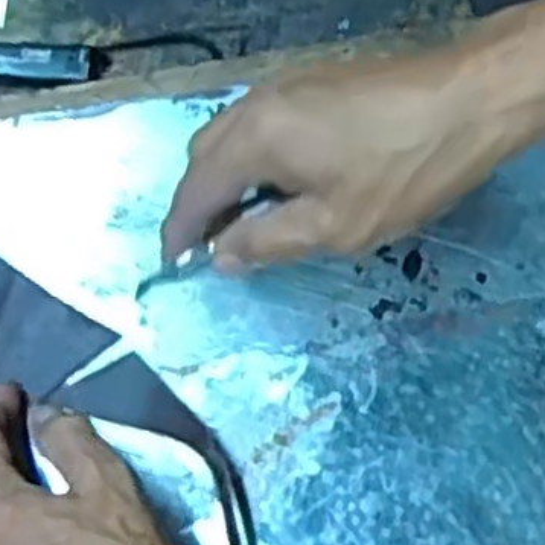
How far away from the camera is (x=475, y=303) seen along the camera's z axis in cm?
47.3

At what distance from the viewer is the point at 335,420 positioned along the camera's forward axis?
45.9 centimetres

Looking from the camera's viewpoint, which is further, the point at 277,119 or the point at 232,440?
the point at 232,440

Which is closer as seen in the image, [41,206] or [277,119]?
[277,119]

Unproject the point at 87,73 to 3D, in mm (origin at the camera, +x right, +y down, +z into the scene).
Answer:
(-93, -100, 549)

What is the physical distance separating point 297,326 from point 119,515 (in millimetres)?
123

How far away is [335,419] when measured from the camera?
0.459 metres

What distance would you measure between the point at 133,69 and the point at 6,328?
0.507 ft

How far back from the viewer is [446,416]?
0.457 meters

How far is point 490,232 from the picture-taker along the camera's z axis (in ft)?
1.582

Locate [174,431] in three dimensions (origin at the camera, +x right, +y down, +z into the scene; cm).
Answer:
(-4.2, 6.7, 46.4)

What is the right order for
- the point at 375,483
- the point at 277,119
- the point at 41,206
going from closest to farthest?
the point at 277,119 → the point at 375,483 → the point at 41,206

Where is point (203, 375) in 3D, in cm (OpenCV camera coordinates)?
(-3.0, 4.4, 47.0)

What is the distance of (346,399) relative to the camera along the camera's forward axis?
0.462 m

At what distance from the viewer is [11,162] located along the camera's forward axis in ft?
1.674

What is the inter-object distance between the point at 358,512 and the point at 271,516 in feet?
0.115

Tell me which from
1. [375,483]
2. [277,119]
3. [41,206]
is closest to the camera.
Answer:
[277,119]

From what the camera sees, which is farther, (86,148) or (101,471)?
(86,148)

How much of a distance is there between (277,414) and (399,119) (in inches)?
5.90

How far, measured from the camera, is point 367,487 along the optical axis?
17.71 inches

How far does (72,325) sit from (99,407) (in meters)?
0.039

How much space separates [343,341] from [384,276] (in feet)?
0.111

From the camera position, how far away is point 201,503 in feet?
1.486
